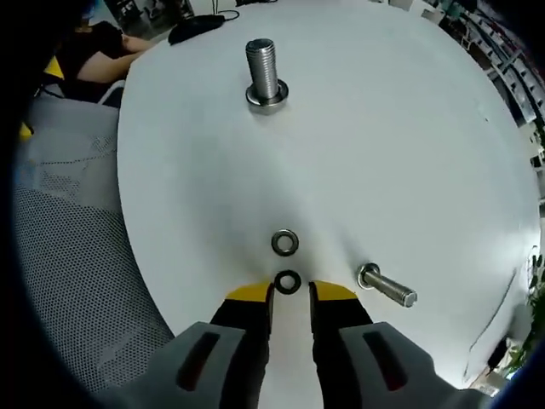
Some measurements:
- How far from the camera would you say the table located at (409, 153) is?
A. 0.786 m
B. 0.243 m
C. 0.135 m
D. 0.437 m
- C
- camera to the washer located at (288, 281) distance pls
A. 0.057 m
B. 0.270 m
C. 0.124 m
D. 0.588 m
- C
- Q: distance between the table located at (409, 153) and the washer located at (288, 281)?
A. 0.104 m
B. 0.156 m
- B
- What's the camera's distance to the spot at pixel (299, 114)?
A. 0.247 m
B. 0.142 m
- B
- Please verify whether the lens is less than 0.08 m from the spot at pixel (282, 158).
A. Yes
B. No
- B
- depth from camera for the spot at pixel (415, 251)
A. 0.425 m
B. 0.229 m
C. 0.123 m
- C
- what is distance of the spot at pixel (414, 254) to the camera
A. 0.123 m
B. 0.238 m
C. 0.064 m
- A
